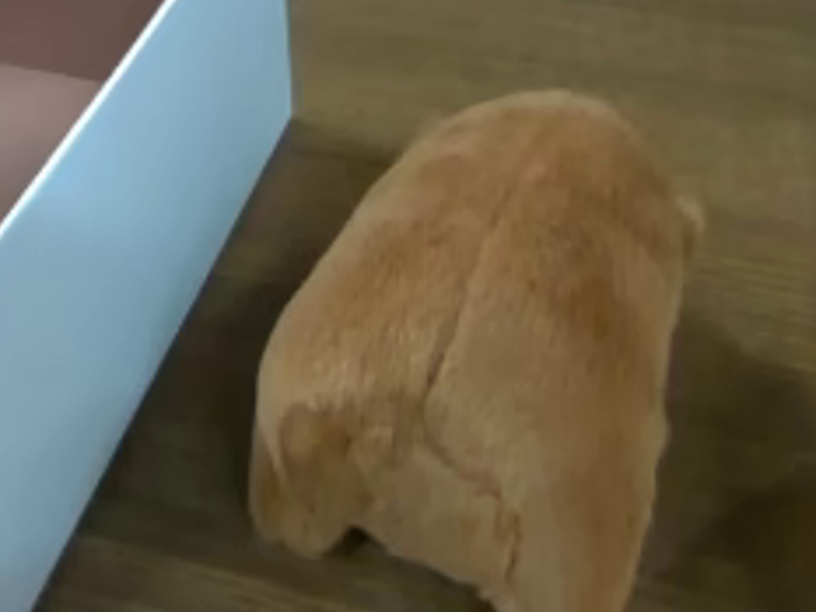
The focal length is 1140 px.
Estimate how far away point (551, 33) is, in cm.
39.1
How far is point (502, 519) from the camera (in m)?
0.202
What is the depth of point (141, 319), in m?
0.273
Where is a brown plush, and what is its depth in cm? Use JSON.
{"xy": [460, 421], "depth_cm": 19.6}
